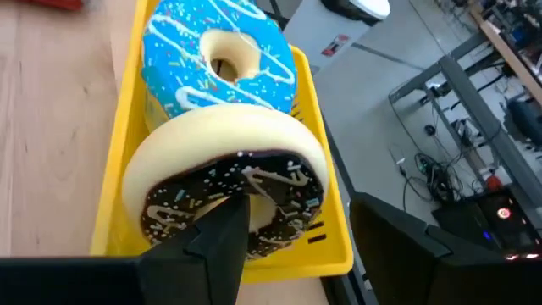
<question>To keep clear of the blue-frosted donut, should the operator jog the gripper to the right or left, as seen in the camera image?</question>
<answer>right</answer>
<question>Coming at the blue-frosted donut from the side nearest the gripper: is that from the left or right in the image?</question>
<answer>right</answer>
